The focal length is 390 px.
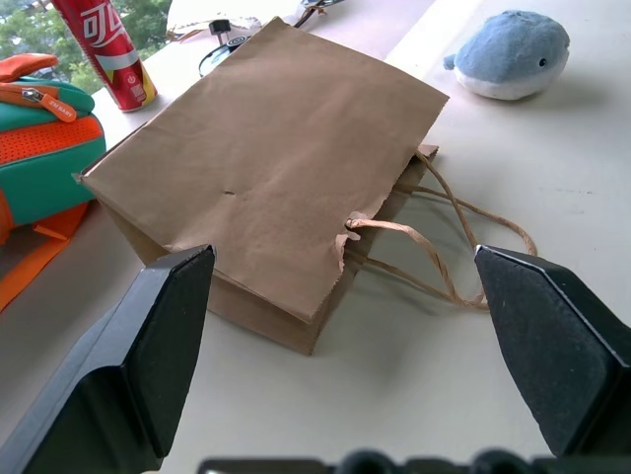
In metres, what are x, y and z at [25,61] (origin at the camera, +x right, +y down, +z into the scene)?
(-0.259, -0.161, 0.345)

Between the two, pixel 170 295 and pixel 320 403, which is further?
pixel 320 403

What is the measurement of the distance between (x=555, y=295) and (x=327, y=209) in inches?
6.37

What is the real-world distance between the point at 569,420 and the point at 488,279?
38 mm

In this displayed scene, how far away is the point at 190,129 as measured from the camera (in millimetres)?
249

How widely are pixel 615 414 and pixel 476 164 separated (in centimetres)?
25.7

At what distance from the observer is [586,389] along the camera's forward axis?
0.209 ft

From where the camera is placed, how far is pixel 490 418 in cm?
18.7

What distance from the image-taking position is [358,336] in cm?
22.6

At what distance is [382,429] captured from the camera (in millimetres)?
193

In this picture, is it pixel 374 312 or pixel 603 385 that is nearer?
pixel 603 385

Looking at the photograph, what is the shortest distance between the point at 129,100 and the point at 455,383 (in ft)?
1.489

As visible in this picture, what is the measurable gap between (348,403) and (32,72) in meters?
0.385

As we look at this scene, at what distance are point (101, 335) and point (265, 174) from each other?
7.15 inches

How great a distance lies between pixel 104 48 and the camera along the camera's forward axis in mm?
423

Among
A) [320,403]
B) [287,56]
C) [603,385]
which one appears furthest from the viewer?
[287,56]

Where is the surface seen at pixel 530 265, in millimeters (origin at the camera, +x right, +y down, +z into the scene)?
(45, 5, 81)

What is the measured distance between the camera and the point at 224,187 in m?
0.231

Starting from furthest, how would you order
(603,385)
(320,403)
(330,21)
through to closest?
(330,21) > (320,403) > (603,385)

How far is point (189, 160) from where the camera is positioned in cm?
23.8

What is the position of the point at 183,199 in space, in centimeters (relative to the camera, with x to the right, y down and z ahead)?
(-7.5, -2.3, 22.5)

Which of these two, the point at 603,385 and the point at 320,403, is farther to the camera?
the point at 320,403

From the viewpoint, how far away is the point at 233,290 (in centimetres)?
21.2
